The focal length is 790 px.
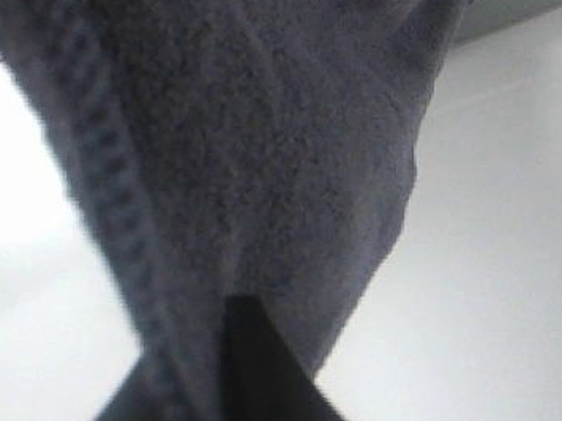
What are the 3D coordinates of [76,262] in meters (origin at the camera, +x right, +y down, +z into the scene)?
(-0.126, 0.032, 0.481)

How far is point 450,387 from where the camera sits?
375 millimetres

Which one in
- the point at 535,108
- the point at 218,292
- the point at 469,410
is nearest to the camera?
the point at 218,292

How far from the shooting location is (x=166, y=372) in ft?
0.303

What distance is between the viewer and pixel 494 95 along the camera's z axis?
1.687 feet

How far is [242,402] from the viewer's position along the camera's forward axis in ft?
0.293

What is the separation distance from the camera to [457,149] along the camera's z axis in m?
0.487

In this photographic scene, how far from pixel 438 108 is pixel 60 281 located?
10.32 inches

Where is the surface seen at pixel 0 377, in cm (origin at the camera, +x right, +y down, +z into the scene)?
(-15.3, 9.2, 43.0)

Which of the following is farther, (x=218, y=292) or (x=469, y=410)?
(x=469, y=410)

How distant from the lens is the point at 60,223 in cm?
51.0

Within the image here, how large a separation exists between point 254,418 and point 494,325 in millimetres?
327

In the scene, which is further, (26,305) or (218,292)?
(26,305)

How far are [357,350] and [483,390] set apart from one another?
0.199ft

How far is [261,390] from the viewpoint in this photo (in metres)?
0.091

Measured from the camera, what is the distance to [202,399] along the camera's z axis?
0.302ft

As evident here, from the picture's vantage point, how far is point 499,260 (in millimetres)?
421

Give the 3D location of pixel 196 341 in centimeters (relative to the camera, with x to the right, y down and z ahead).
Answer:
(-1.1, 1.7, 10.2)

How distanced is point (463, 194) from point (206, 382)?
14.98 inches

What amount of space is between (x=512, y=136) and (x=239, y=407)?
425 mm

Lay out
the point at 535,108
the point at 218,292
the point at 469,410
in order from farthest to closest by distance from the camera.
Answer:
the point at 535,108 → the point at 469,410 → the point at 218,292

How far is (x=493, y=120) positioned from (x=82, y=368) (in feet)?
0.933
